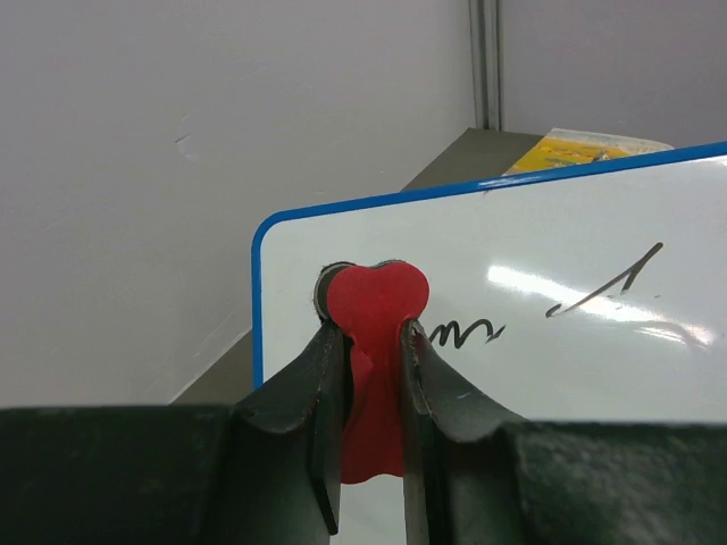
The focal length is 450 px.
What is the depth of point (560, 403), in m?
0.19
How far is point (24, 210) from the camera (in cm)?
24.9
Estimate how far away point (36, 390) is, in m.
0.28
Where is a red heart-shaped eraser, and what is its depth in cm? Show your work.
Pixel: (375, 298)
Endpoints: (375, 269), (393, 474)
Size in the image = √((393 − 375)² + (474 − 269)²) = 206 px
Real size ≈ 6.0 cm
Depth = focal length × real size ÷ size in the image = 450 × 6.0 ÷ 206 = 13.1 cm
